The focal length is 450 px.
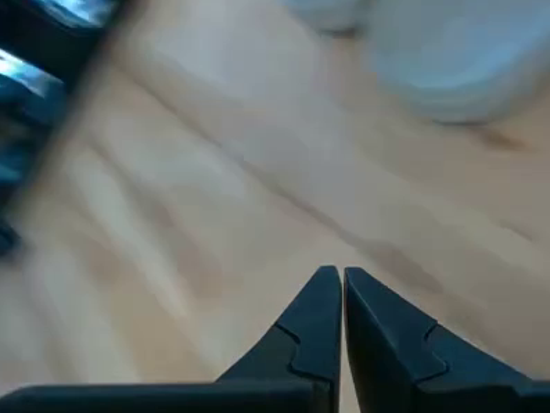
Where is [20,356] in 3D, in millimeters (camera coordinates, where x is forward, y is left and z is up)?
(343, 187, -111)

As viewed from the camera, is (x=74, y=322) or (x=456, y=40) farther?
(x=74, y=322)

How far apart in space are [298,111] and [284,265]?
86 millimetres

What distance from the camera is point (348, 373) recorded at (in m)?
0.180

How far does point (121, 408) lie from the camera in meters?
0.035

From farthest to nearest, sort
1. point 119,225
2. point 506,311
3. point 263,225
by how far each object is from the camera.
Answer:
point 119,225 > point 263,225 > point 506,311

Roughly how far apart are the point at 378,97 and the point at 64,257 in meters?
0.261

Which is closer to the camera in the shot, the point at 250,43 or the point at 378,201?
the point at 378,201

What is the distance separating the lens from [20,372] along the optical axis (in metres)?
0.337

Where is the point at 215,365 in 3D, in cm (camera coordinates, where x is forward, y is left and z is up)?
(22.9, 3.0, -8.0)

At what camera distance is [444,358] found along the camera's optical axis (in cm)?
6.3

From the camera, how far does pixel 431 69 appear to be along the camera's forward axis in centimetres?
19.5

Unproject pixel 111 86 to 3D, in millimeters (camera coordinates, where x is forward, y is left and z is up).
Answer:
(384, 134, 99)

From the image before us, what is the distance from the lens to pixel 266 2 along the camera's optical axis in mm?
295

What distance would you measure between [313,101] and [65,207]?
231mm

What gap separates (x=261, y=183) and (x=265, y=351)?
0.187 m

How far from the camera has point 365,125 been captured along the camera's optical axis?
0.219 m

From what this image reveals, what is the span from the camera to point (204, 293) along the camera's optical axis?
0.820 ft

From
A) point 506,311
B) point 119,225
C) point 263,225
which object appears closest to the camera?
point 506,311

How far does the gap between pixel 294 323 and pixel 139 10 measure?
15.44 inches

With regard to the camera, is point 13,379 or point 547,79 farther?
point 13,379

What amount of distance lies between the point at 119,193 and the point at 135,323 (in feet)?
0.325

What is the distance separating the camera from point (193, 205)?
0.278 meters
